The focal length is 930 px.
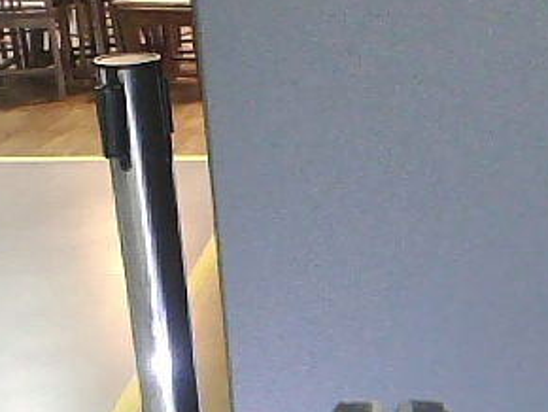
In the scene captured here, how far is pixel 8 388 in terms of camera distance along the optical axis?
6.876ft

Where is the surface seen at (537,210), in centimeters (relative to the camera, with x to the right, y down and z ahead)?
(14.1, 0.2, 49.1)

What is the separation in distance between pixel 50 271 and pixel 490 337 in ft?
7.488

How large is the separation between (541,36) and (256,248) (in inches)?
7.51

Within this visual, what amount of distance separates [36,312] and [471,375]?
204.0 centimetres

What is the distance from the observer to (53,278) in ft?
8.600

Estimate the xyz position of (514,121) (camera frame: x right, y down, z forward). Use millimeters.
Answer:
(125, -44, 476)

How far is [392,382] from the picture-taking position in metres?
0.536

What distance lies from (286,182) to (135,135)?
41.7 centimetres

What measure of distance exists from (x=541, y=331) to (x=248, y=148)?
193 mm

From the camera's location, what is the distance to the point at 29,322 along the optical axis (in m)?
2.394

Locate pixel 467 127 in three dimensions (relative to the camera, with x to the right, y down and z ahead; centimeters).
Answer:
(10.0, -4.1, 48.1)

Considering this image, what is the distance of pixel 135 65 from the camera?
34.99 inches

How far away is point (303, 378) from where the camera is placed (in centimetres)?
54.4

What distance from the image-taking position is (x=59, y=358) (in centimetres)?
220.0

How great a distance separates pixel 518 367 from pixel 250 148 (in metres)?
0.197

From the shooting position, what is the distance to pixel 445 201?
0.496 m

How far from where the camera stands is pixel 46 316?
2.418 meters
